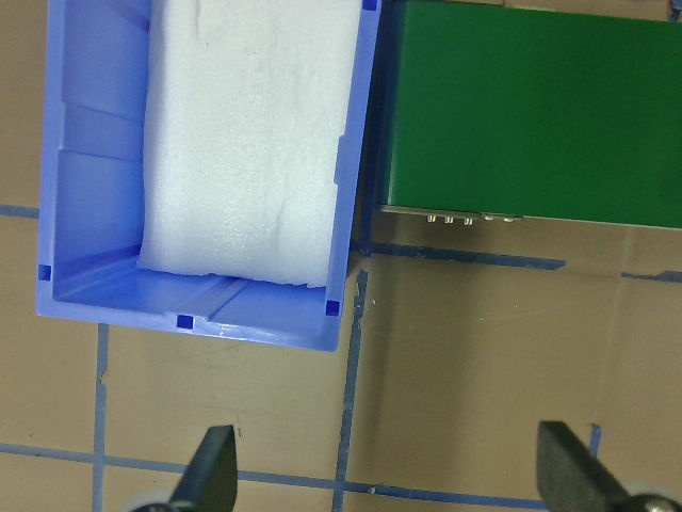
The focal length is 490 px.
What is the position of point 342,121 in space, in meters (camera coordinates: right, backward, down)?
(-0.001, -0.406, -0.112)

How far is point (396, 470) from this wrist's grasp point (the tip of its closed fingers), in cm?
35.8

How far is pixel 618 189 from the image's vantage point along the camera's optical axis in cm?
36.9

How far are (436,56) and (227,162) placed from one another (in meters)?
0.18

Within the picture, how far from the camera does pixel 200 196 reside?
415mm

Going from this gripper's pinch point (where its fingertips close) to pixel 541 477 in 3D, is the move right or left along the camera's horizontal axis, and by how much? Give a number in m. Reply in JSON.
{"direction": "right", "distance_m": 0.044}

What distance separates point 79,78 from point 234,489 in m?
0.29

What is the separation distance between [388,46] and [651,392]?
1.303ft

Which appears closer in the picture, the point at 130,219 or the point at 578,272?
the point at 130,219

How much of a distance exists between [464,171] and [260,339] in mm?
191

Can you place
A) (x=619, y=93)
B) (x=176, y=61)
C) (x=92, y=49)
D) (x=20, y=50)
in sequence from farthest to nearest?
(x=20, y=50), (x=176, y=61), (x=619, y=93), (x=92, y=49)

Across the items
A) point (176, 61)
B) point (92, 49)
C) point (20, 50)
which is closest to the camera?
point (92, 49)

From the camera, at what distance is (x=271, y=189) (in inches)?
16.30

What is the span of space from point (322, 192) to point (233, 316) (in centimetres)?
13.4

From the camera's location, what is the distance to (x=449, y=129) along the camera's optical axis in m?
0.36

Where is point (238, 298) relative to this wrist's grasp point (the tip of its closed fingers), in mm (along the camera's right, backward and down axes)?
(-94, -220, -27)

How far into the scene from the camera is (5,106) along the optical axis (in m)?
0.44

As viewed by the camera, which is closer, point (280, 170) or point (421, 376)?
point (280, 170)

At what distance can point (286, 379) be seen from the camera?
47.1 cm

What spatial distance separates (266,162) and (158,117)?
0.10 m

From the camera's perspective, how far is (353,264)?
1.488ft

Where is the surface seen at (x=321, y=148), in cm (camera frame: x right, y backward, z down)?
(-1.9, -40.9, -9.0)

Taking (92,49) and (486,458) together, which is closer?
(92,49)

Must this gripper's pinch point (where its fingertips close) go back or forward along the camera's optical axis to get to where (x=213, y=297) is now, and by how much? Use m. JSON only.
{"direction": "forward", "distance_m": 0.213}

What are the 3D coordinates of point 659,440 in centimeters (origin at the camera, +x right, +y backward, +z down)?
(30.4, -47.4, 17.5)

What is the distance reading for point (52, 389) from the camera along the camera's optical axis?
1.566 ft

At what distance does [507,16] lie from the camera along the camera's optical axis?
0.35 meters
